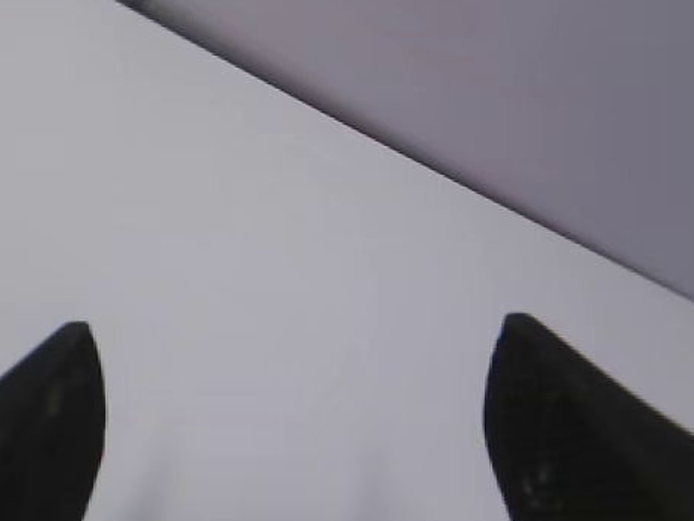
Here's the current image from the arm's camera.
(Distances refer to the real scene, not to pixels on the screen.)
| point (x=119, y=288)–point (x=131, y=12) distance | 4.5 inches |
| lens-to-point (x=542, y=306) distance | 12.7 inches |
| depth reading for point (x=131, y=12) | 11.3 inches |
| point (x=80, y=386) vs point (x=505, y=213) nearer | point (x=80, y=386) |
